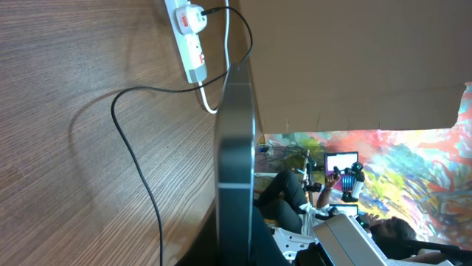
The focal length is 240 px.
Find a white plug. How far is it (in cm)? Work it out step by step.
Pixel: (192, 21)
Opposite edges: (177, 22), (204, 15)
Size in pixels = sqrt((204 - 177)^2 + (22 - 15)^2) = 28 px
Actual size ≈ 5.3 cm
Depth = focal length * actual size / size in pixels = 240 * 5.3 / 28 = 45.4 cm
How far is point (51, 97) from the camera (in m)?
0.27
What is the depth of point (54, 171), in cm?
27.4
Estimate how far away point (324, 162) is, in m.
2.52
